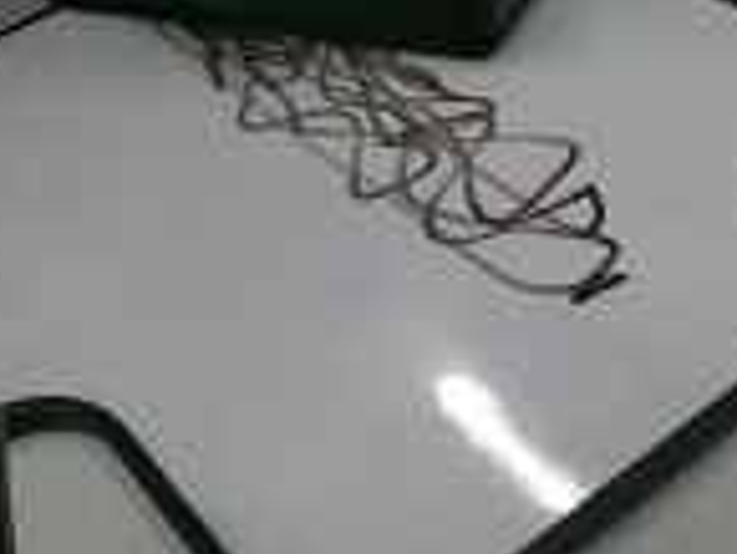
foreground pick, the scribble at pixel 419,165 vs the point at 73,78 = the scribble at pixel 419,165
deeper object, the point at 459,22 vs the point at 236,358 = the point at 459,22
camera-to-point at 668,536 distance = 15.5 cm
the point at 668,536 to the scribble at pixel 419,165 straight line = 9.3 cm
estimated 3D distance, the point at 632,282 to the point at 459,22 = 7.7 cm
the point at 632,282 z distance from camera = 18.7 cm
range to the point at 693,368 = 17.2 cm
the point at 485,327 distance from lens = 18.6 cm
